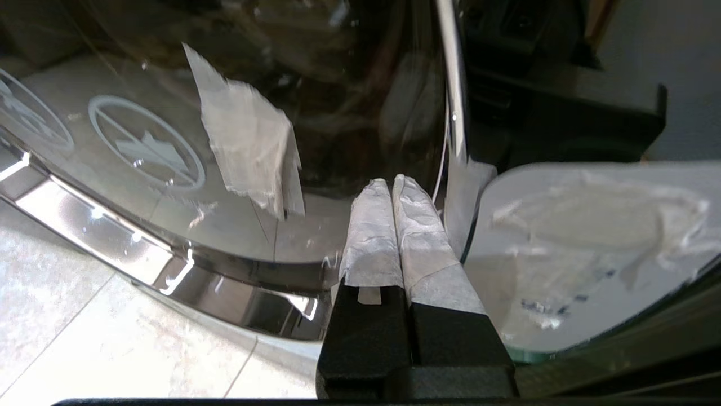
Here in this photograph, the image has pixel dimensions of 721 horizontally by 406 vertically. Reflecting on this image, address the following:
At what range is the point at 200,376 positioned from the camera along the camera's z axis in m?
0.655

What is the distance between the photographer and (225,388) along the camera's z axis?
64.4 cm

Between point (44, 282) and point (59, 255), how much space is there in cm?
6.3

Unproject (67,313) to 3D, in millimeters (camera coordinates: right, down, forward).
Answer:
(-591, 217, 721)

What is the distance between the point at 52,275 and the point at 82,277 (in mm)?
66

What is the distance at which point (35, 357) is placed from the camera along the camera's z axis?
672mm

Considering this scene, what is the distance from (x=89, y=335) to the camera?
0.696 m

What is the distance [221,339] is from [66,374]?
277mm

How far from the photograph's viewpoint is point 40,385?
2.118 ft

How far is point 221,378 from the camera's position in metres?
0.652

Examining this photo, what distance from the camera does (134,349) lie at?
681mm

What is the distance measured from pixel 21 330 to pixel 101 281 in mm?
151

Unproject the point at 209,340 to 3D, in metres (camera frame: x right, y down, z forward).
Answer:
(-0.292, 0.259, 0.692)

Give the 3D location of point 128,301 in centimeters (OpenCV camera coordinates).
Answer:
(-47.6, 19.7, 73.6)

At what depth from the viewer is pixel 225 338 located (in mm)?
693

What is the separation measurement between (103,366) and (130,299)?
5.10 inches

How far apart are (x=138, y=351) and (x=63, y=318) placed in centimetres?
18.2

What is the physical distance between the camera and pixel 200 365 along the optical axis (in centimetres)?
66.5
